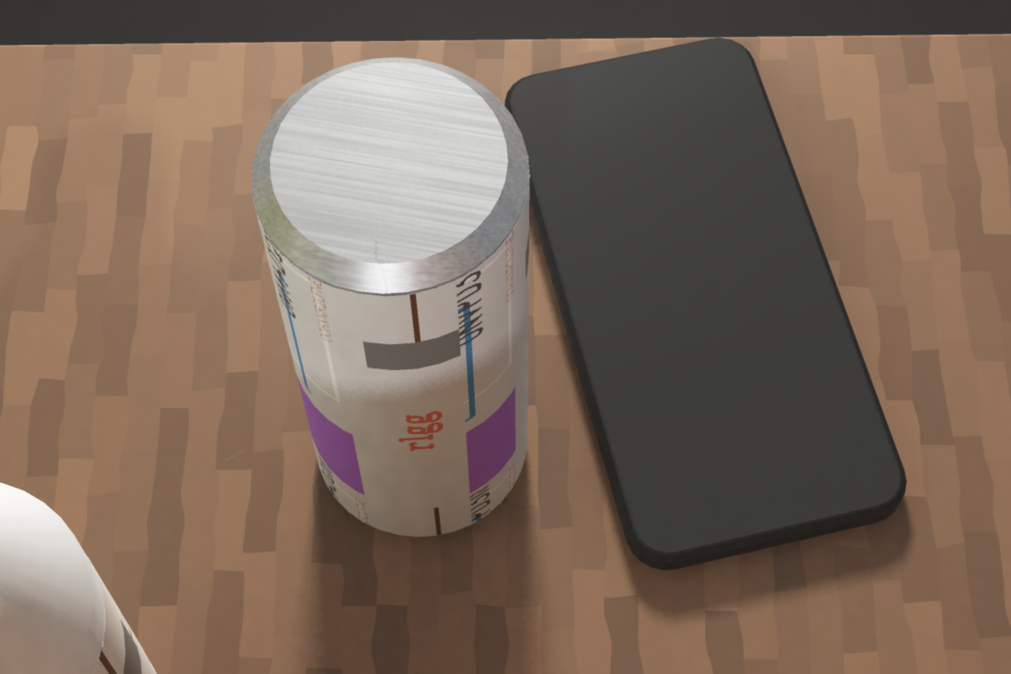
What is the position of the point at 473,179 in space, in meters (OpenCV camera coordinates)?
(-0.006, -0.030, 0.348)

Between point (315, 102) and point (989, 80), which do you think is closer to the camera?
point (315, 102)

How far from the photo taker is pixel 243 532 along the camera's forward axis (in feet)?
1.51

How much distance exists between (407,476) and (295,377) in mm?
71

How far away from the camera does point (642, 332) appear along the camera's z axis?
47.5cm

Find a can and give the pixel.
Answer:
(403, 286)

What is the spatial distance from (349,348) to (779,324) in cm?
14.9

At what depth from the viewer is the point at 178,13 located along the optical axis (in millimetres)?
1624

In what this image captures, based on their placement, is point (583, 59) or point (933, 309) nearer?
point (933, 309)

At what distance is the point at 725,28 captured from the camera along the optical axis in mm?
1612

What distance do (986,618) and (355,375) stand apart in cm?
17.4

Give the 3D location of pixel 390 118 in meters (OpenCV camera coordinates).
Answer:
(-0.022, -0.042, 0.355)

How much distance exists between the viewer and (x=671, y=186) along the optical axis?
0.49 m

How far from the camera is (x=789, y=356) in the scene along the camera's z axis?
471mm

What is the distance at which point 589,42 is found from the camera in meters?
0.53

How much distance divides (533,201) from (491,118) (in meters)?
0.14

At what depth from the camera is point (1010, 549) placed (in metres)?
0.46

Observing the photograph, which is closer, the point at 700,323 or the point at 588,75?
the point at 700,323
